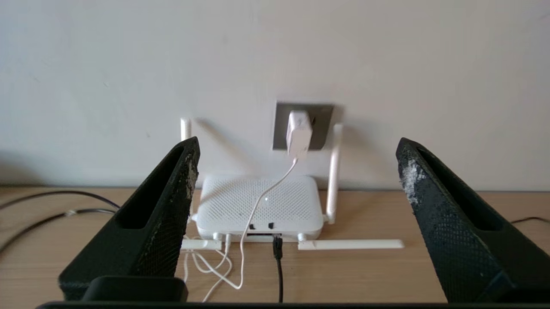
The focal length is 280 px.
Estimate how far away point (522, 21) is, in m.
0.378
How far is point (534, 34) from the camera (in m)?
0.391
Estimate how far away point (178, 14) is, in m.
0.341
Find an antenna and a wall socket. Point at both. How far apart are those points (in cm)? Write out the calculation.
Antenna: pixel (338, 128), depth ≈ 43.4 cm
Wall socket: pixel (319, 110), depth ≈ 41.8 cm
Difference across the image ≈ 4.0 cm
Depth difference = 43.4 - 41.8 = 1.6 cm
Total distance = √(difference across the image² + depth difference²) = √(4.0² + 1.6²) = 4.3 cm
